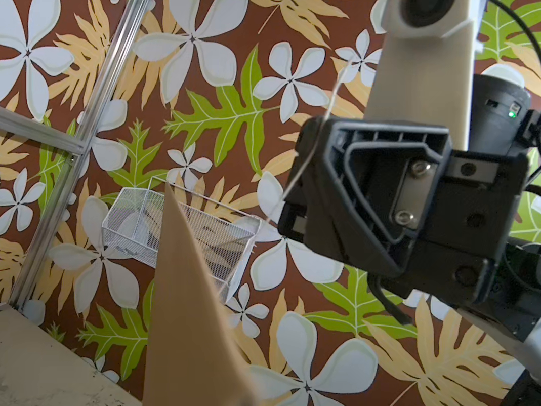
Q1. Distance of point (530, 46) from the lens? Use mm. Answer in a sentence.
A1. In this image, the depth of point (530, 46) is roughly 690 mm.

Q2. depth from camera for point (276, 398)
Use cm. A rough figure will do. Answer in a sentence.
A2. From the viewpoint of this photo, point (276, 398) is 68 cm away.

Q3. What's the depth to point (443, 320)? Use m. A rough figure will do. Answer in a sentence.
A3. Relative to the camera, point (443, 320) sits at a depth of 0.67 m.

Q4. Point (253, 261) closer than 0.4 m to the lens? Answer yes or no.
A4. No

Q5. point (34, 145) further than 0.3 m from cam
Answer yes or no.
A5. Yes

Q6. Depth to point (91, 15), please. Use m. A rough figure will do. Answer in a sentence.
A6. Along the camera's viewing axis, point (91, 15) is 0.61 m out.

